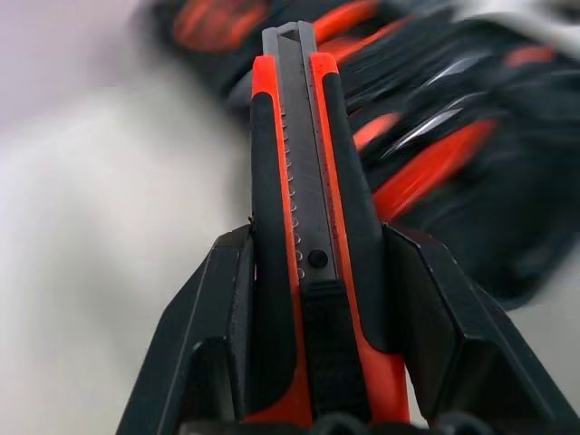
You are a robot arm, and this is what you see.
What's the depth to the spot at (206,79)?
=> 20.7 cm.
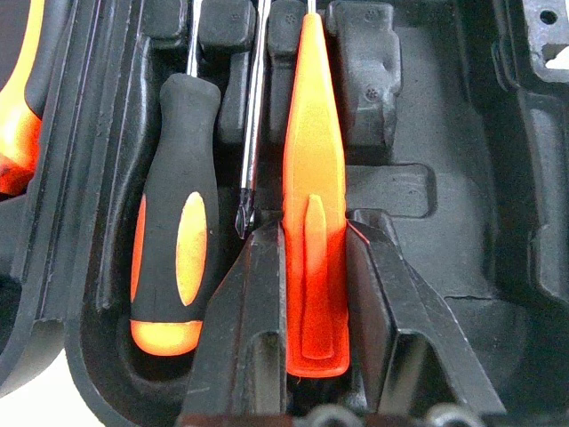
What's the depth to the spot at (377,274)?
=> 6.9 cm.
